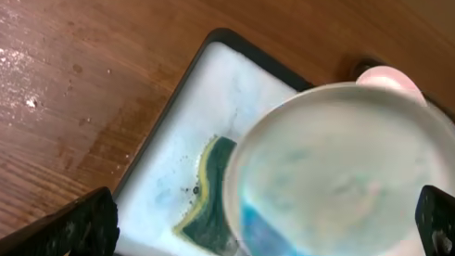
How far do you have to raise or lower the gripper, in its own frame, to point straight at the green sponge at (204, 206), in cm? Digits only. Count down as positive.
18.7

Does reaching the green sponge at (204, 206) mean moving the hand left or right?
left

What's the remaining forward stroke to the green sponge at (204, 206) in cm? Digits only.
17.8

